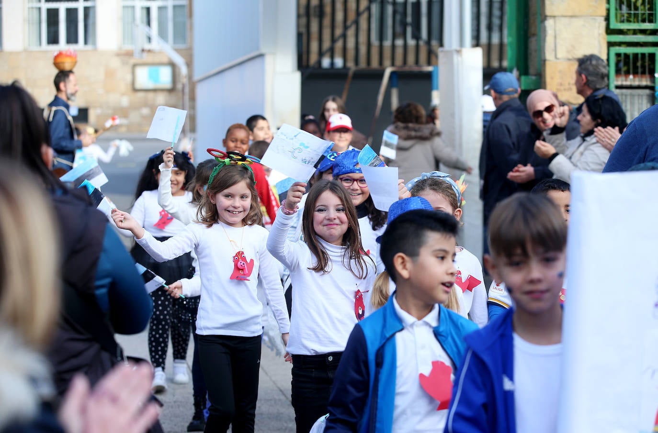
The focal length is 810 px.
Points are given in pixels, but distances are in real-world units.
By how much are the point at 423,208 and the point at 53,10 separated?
1473 inches

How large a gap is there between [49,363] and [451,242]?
1.43m

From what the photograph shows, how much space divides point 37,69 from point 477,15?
2452cm

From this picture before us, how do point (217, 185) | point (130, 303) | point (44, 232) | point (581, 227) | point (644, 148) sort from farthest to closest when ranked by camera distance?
point (217, 185) → point (644, 148) → point (130, 303) → point (581, 227) → point (44, 232)

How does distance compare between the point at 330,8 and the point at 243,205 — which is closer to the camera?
the point at 243,205

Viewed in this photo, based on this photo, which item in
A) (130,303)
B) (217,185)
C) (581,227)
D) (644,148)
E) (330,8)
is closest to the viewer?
(581,227)

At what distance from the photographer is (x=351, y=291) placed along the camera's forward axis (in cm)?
407

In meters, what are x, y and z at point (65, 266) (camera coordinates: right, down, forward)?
(-0.71, 0.14, 2.21)

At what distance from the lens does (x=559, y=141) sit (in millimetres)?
6457

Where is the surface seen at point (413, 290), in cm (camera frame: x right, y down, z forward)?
(29, 26, 284)

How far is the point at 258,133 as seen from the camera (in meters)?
7.82

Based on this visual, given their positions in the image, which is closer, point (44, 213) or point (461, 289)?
point (44, 213)

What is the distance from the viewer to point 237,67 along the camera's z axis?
44.9 feet

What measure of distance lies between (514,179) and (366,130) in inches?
409

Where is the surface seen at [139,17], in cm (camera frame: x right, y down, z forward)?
(-873, -914, 3747)

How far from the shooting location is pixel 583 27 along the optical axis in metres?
7.68

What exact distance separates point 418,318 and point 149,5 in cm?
3721

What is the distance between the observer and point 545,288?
222 cm

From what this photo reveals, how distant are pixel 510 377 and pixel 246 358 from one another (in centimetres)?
238

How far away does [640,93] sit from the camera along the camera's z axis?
7.54m

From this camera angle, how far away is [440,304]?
9.75 feet

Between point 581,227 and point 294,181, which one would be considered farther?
point 294,181

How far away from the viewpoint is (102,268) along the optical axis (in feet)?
7.52
